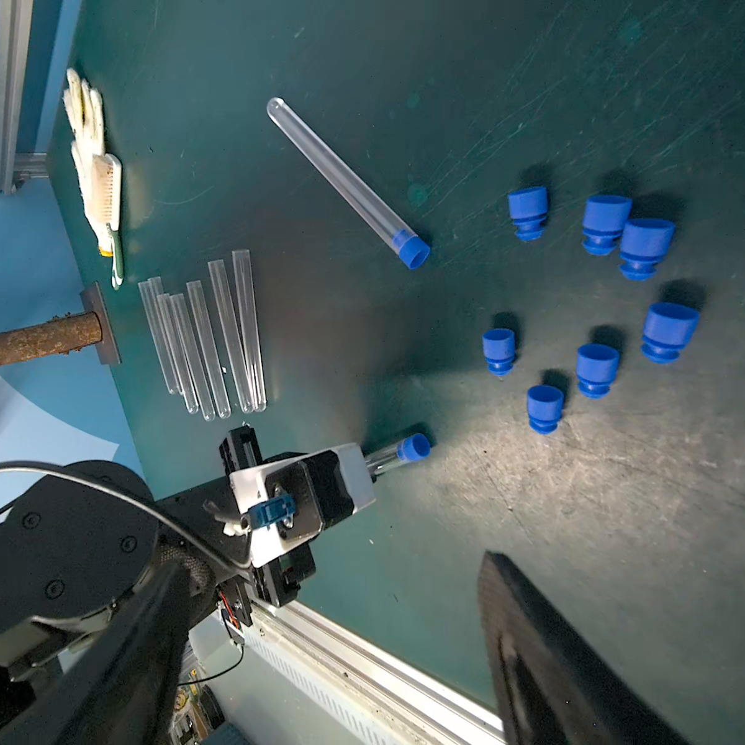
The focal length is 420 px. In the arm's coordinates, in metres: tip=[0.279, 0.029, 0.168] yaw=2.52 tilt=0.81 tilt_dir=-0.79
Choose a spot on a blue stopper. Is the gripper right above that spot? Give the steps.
Blue stopper: pixel (670, 321)
Going straight down, the gripper lands at: (572, 378)
Gap right in the image ≈ 0.032 m
Gap up in the image ≈ 0.036 m
Image right, in the arm's axes = (cos(yaw), sin(yaw)) = (cos(2.52), sin(2.52)) = (-0.813, 0.582)
Image up, in the arm's axes = (-sin(yaw), cos(yaw)) = (-0.582, -0.813)
Move = gap right × image right + gap up × image up = 0.032 × (-0.813, 0.582) + 0.036 × (-0.582, -0.813) = (-0.047, -0.011) m
Target = tip + move = (0.279, 0.029) + (-0.047, -0.011) = (0.232, 0.018) m
Distance to move = √((-0.047)² + (-0.011)²) = 0.048 m
Lined up (within 0.02 m)? 0.048 ≥ 0.02, so no
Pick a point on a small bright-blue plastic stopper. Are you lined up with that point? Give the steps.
Small bright-blue plastic stopper: pixel (530, 200)
Going straight down, the gripper lands at: (572, 378)
Gap right in the image ≈ -0.026 m
Gap up in the image ≈ 0.076 m
Image right, in the arm's axes = (cos(yaw), sin(yaw)) = (cos(2.52), sin(2.52)) = (-0.813, 0.582)
Image up, in the arm's axes = (-sin(yaw), cos(yaw)) = (-0.582, -0.813)
Move = gap right × image right + gap up × image up = -0.026 × (-0.813, 0.582) + 0.076 × (-0.582, -0.813) = (-0.023, -0.077) m
Target = tip + move = (0.279, 0.029) + (-0.023, -0.077) = (0.256, -0.048) m
Distance to move = √((-0.023)² + (-0.077)²) = 0.080 m
Lined up (within 0.02 m)? 0.080 ≥ 0.02, so no
